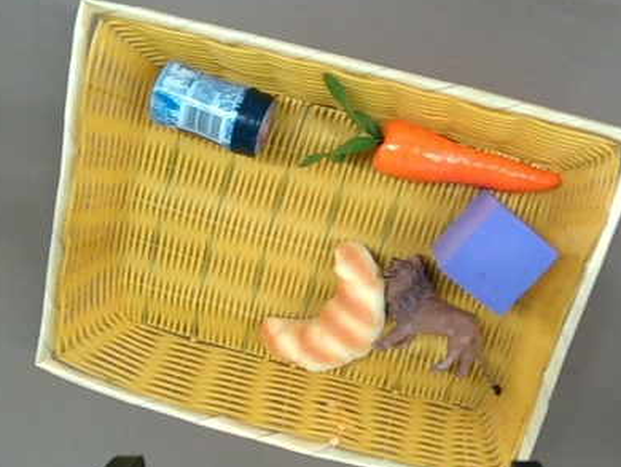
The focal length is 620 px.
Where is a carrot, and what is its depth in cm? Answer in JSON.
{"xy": [411, 152], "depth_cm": 44.1}
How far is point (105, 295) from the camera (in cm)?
50.8
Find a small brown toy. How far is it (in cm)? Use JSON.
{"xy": [419, 311], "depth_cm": 47.8}
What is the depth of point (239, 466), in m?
0.55
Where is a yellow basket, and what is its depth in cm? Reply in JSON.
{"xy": [188, 239], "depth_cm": 50.2}
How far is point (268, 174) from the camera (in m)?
0.49
